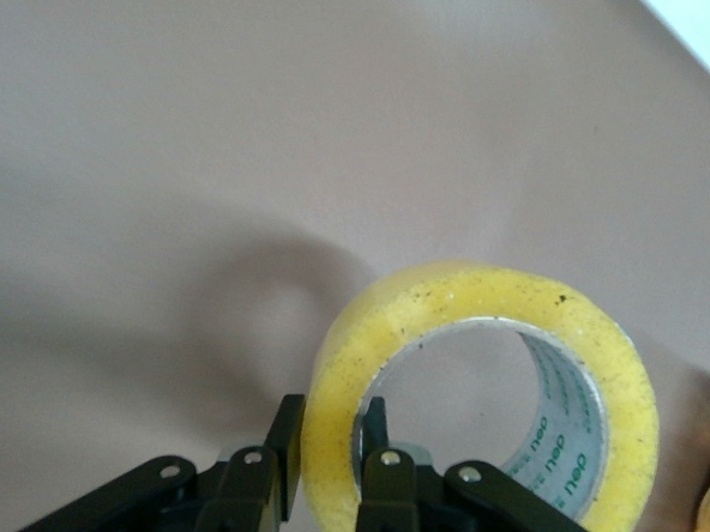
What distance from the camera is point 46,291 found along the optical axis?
20.6cm

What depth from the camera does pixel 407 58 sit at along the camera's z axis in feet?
0.883

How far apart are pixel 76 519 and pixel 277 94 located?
0.668 feet

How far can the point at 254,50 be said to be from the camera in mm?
236

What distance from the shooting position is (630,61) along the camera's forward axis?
34.0 cm

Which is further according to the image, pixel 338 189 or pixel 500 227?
pixel 500 227

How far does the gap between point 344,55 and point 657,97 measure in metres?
0.260

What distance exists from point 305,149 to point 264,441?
0.161 meters

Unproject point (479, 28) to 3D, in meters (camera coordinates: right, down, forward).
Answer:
(0.078, -0.149, 0.288)

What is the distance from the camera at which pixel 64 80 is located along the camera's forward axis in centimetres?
20.6

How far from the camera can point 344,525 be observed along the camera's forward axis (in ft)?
0.456

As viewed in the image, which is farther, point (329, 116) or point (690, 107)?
point (690, 107)

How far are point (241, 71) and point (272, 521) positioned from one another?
0.675ft

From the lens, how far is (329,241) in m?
0.254

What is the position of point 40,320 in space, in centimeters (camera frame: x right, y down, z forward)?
(-13.9, 2.4, 20.5)

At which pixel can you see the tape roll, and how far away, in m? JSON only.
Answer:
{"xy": [479, 393], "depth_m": 0.294}

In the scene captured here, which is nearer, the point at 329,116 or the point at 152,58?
the point at 152,58

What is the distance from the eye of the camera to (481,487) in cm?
10.5
